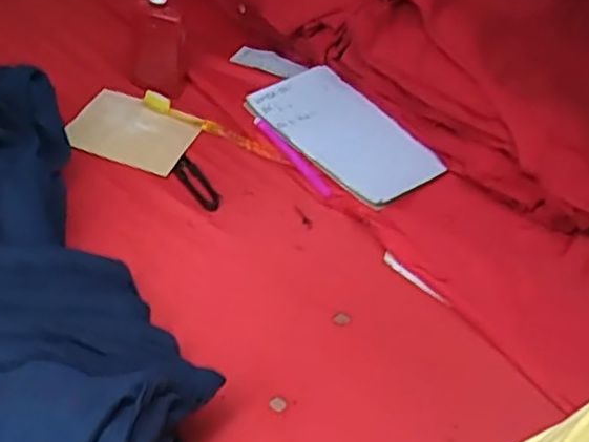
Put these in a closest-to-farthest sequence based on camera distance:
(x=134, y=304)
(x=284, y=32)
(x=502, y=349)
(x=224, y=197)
(x=134, y=304) < (x=502, y=349) < (x=224, y=197) < (x=284, y=32)

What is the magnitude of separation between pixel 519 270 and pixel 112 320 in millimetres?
369

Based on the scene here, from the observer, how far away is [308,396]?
1.772 feet

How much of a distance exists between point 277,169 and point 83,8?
0.379 m

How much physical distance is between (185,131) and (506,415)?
42.2 cm

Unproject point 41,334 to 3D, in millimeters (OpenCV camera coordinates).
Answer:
(-170, 76, 470)

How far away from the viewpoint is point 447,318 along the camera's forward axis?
610 mm

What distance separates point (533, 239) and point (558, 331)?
0.342 ft

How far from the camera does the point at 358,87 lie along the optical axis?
81.0 centimetres

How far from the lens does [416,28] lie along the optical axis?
0.774m

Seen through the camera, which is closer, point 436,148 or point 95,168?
point 95,168

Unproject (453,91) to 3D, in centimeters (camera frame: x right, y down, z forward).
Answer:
(16.7, -13.6, 74.4)

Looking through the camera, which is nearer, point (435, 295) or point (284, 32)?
point (435, 295)

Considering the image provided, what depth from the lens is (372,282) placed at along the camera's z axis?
629 millimetres

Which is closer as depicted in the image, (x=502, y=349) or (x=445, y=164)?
(x=502, y=349)

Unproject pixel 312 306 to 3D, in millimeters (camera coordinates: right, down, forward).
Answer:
(15, 73, 606)

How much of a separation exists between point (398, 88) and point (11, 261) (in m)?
0.449

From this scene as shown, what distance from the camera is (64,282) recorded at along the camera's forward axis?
0.513 metres

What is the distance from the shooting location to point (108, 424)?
1.294 feet

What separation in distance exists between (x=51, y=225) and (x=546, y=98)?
51.4cm

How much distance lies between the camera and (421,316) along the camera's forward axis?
0.608m

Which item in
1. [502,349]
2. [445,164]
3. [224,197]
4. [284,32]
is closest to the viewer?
[502,349]

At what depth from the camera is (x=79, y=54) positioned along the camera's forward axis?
826 mm
